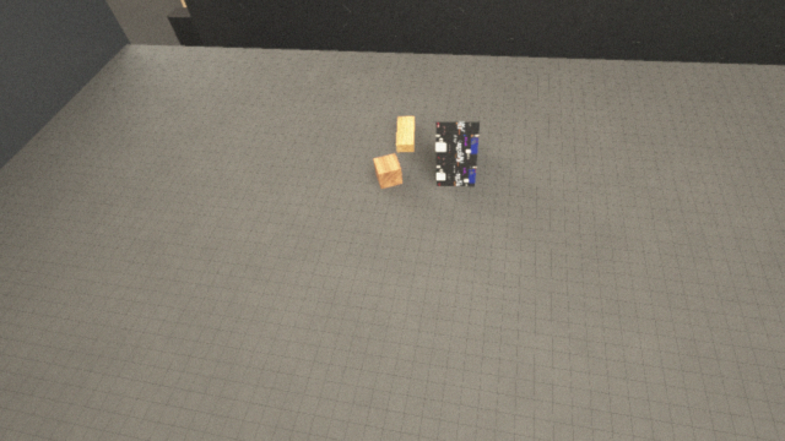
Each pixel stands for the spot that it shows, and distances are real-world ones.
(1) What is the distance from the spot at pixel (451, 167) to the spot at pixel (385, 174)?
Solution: Around 0.093m
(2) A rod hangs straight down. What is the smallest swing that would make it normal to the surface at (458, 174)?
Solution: Around 90°
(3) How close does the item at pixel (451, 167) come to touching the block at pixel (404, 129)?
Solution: Around 0.039m
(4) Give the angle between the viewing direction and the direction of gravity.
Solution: Around 39°
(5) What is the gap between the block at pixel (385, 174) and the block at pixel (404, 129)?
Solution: Around 0.036m
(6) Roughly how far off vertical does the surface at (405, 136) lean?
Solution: Around 90°
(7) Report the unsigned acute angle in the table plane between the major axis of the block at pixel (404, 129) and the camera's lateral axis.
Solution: Around 87°
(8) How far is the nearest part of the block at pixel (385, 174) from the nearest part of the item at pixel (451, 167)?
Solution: Around 0.050m
